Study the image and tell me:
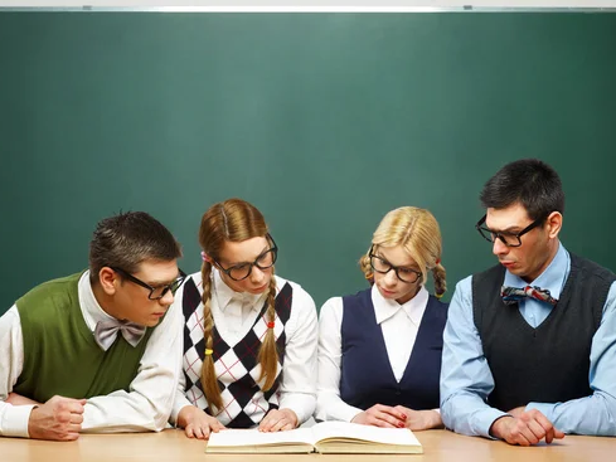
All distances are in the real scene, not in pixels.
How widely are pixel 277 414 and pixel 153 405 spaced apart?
1.28 feet

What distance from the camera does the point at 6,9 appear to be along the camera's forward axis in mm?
3660

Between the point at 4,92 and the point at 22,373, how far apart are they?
1.81 m

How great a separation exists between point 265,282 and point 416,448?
2.58ft

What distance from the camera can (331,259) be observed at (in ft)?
12.0

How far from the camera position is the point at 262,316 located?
2686 mm

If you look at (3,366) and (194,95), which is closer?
(3,366)

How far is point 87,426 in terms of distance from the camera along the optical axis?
224cm

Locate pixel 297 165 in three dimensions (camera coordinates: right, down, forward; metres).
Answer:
(-0.05, -0.31, 3.67)

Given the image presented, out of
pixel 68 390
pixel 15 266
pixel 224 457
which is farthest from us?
pixel 15 266

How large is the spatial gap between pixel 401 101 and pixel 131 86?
130 cm

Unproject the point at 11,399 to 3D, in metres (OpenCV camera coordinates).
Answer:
(-0.90, 0.51, 2.32)

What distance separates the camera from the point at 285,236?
12.0 feet

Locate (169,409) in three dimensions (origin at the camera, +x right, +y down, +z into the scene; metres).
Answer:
(-0.43, 0.55, 2.35)

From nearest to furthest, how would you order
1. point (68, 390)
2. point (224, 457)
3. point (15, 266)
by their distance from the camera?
point (224, 457) → point (68, 390) → point (15, 266)

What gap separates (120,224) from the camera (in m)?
2.35

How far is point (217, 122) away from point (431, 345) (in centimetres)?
157

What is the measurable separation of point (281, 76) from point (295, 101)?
14cm

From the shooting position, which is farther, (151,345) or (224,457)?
(151,345)

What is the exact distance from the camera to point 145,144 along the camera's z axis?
12.0ft

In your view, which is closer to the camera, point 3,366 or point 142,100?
point 3,366

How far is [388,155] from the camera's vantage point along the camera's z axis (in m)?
3.68

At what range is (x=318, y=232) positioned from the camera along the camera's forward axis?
3.66 m
